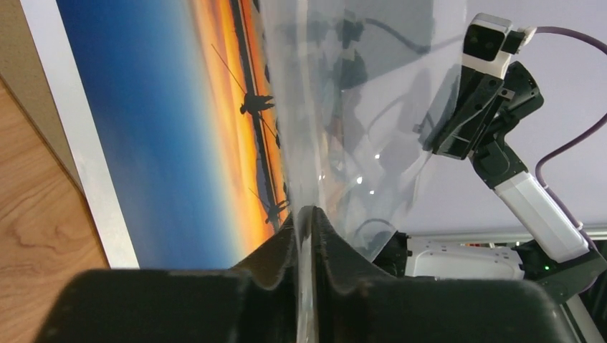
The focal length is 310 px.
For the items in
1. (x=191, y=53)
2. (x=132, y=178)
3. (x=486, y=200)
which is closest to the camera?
(x=132, y=178)

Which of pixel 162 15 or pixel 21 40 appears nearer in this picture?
pixel 21 40

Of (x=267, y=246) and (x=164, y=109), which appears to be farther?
(x=164, y=109)

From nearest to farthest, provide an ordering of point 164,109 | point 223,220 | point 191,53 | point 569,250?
1. point 164,109
2. point 191,53
3. point 223,220
4. point 569,250

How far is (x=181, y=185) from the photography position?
9.20 inches

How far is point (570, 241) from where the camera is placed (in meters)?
0.47

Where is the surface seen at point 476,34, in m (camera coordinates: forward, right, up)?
(0.335, 0.189, 0.150)

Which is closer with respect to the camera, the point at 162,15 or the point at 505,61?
the point at 162,15

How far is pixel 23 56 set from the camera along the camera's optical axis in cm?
15.3

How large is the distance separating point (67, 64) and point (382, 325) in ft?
0.68

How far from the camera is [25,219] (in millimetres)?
149

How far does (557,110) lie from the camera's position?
67.4cm

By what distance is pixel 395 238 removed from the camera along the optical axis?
23.61 inches

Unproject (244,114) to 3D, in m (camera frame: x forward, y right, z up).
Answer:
(0.302, -0.057, 0.055)

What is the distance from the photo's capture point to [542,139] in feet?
2.33

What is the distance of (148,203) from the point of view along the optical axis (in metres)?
0.21

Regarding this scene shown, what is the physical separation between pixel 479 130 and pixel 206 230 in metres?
0.33

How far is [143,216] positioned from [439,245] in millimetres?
528

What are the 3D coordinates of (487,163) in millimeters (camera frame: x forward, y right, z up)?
(443, 268, 11)

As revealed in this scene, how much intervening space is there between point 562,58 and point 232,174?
2.392 feet

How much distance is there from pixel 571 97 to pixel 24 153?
2.922 feet

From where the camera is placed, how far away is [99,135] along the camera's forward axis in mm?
182
